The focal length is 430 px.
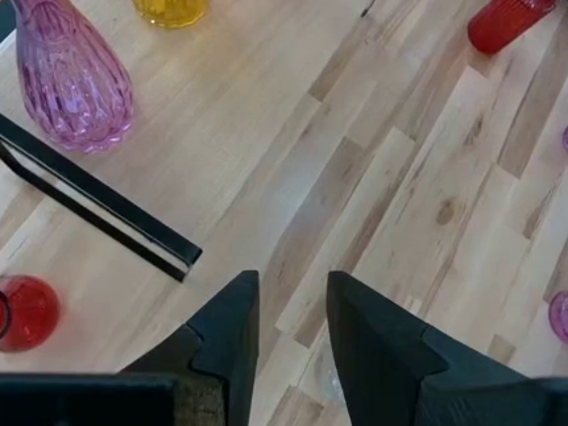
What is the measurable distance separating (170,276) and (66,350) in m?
0.118

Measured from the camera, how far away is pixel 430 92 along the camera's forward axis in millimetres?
556

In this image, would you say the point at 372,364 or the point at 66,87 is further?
the point at 66,87

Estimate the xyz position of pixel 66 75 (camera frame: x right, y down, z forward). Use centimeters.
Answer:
(-12.1, -7.6, 22.9)

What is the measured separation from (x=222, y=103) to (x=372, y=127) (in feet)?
0.828

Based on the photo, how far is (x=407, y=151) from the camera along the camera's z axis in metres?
0.529

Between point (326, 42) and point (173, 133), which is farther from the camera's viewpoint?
point (326, 42)

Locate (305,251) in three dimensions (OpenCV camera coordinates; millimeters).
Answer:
(22, 42, 470)

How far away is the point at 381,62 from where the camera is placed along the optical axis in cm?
54.8

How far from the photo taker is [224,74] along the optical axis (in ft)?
1.086

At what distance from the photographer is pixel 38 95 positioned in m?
0.238

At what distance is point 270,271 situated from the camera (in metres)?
0.456

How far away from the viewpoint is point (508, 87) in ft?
1.934

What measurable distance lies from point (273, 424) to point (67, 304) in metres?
0.234

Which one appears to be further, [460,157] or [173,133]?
[460,157]

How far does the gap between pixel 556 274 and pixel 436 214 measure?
0.570ft

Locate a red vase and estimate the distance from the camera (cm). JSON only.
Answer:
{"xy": [1, 314], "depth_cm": 30.1}

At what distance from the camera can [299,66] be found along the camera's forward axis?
0.349m
